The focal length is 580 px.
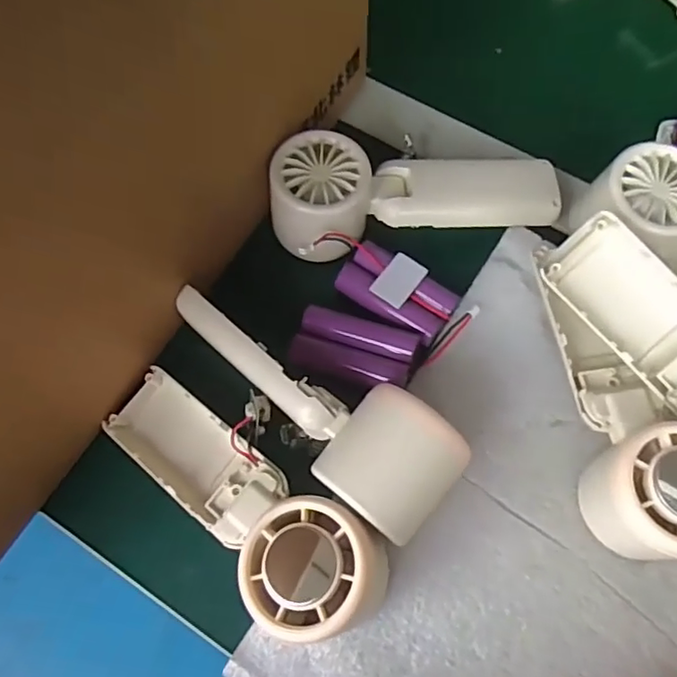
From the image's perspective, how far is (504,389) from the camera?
12.34 inches

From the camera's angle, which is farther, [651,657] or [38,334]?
[651,657]

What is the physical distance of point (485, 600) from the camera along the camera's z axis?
10.86 inches

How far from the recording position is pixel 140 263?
259 mm

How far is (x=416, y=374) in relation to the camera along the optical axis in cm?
31.7

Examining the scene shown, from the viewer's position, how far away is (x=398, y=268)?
1.073 feet

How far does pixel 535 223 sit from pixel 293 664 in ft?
0.876

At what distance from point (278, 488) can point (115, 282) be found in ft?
0.392

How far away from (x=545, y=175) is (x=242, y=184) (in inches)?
6.93

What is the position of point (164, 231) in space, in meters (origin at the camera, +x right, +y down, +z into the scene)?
(-0.080, -0.049, 0.265)

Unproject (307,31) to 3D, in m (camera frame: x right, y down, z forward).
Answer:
(-0.017, -0.168, 0.316)

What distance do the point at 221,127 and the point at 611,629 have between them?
30.3 centimetres

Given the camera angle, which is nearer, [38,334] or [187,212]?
[38,334]

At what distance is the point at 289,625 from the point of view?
0.750 feet

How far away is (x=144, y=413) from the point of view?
312 mm

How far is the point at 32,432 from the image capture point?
0.815ft

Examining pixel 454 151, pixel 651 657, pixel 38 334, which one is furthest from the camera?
pixel 454 151

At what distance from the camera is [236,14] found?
280 millimetres

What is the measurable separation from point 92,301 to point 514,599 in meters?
0.236

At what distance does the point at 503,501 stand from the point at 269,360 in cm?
13.6

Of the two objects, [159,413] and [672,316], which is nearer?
[672,316]

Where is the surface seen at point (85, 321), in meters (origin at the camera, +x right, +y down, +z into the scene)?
(-0.107, -0.007, 0.244)

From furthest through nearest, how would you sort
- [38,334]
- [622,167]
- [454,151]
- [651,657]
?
[454,151] → [622,167] → [651,657] → [38,334]
